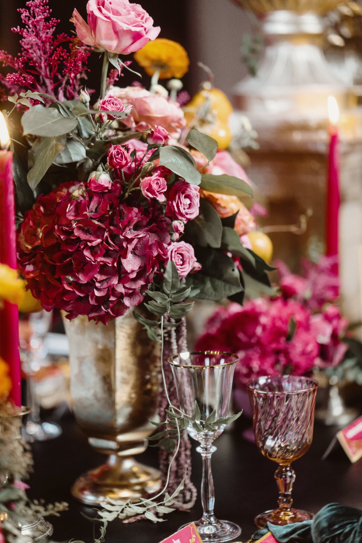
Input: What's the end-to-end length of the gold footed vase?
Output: 203 millimetres
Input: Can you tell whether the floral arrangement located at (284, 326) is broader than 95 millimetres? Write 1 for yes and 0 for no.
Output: 1
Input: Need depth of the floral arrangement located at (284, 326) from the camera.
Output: 1239 millimetres
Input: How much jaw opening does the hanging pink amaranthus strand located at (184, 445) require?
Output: 28 millimetres
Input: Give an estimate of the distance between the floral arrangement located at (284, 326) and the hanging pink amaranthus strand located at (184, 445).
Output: 273 millimetres
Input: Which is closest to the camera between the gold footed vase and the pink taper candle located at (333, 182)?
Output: The gold footed vase
